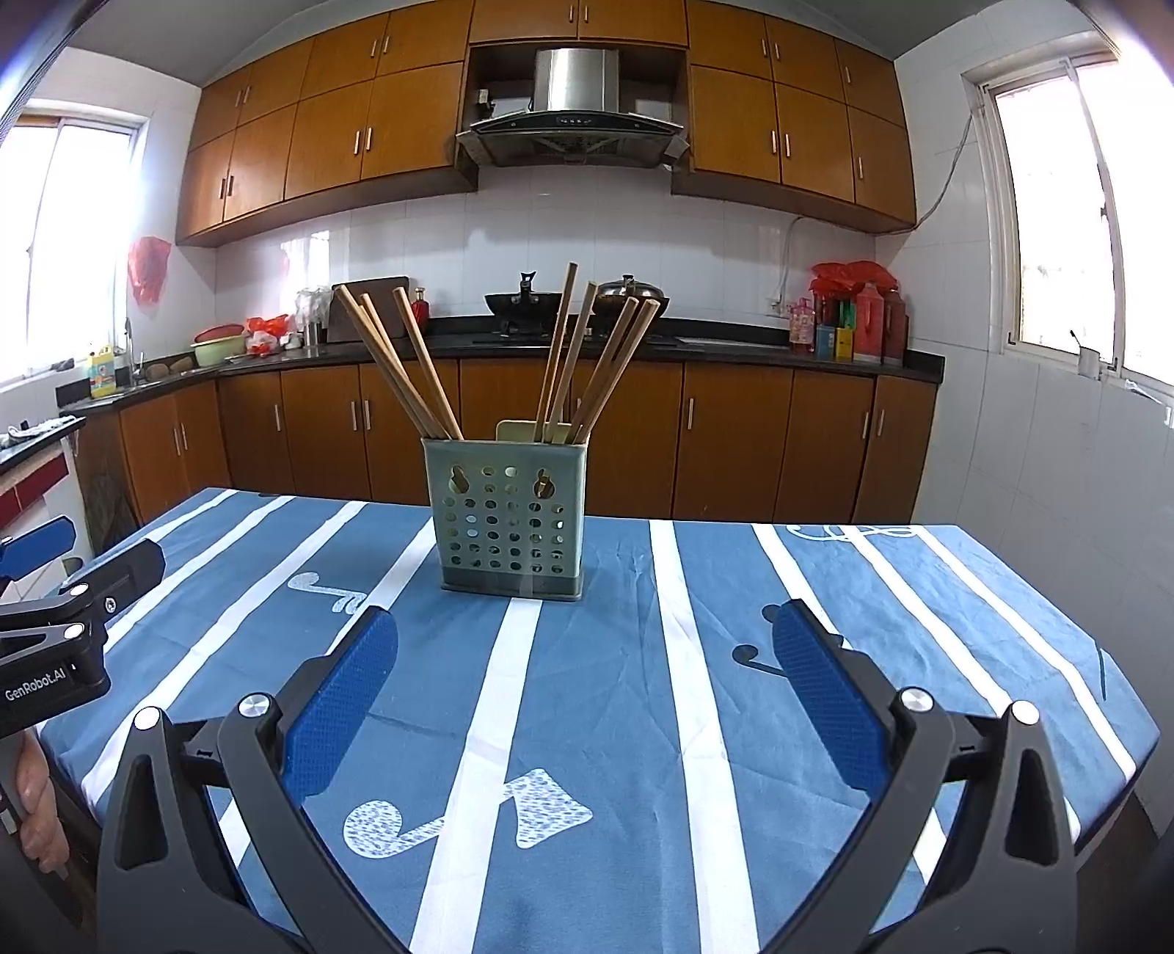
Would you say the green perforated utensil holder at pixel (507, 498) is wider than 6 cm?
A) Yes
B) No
A)
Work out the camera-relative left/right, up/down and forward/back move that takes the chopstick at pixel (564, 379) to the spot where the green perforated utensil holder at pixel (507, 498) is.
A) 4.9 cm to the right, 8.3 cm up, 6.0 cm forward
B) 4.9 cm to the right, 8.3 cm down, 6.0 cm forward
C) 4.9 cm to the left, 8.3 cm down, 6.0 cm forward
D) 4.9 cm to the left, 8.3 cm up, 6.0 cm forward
C)
